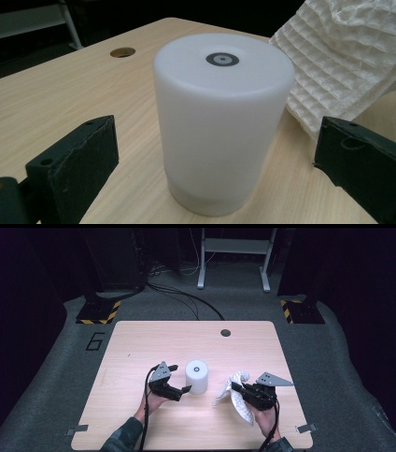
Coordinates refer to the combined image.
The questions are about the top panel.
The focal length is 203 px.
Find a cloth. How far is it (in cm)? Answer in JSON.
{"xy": [341, 60], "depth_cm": 16.9}
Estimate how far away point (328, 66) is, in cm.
17.7
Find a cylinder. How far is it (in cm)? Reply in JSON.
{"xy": [219, 121], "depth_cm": 10.3}
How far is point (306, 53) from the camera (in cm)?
19.4
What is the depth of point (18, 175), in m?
0.192
